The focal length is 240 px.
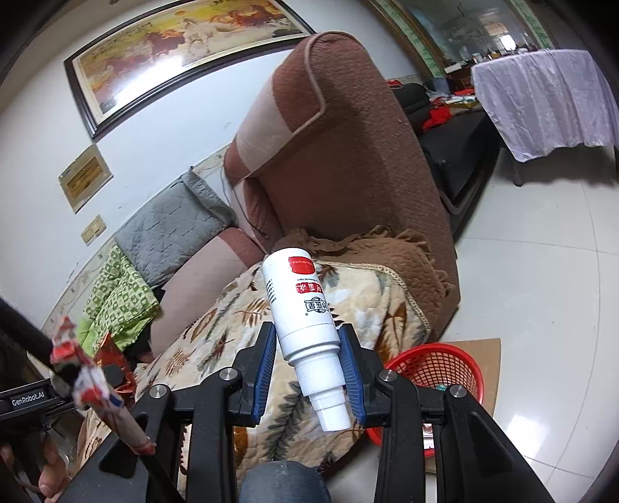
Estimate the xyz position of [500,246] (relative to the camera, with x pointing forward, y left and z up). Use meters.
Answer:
(0.783, -0.855, 0.094)

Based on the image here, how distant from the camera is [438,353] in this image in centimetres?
36.3

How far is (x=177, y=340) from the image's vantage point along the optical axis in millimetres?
830

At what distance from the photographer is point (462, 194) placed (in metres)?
0.899

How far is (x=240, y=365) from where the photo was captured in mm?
87

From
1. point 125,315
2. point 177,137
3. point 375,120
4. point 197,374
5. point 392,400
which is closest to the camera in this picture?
point 392,400

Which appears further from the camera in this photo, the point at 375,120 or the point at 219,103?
the point at 219,103

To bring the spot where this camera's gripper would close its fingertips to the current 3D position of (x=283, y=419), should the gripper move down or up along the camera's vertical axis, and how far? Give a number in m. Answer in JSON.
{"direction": "down", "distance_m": 0.225}

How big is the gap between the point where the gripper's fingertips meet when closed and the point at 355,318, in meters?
0.308

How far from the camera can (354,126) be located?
433mm

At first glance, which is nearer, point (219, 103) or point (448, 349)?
point (448, 349)

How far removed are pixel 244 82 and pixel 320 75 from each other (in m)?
1.262

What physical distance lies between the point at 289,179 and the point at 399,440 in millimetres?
826

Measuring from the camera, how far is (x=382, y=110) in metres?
0.427

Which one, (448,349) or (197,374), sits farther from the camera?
(197,374)

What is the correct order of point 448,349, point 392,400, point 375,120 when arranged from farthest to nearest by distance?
point 375,120, point 448,349, point 392,400

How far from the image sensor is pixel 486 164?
109.6cm

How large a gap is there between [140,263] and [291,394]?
958mm

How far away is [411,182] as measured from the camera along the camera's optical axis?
48.4 cm

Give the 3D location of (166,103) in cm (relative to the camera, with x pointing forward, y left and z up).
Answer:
(97.9, 83.3, 98.0)

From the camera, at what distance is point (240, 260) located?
1030 mm

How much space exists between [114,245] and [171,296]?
0.458m

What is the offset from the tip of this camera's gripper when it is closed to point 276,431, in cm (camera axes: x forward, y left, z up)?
(21.2, 5.3, -24.8)

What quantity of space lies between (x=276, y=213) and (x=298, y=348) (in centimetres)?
103.2

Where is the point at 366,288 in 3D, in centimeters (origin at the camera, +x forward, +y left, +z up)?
(45.4, -11.8, -4.0)

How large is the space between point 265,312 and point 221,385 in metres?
0.549

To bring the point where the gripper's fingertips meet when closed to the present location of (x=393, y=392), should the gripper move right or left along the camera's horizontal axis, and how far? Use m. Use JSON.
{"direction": "right", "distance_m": 0.028}
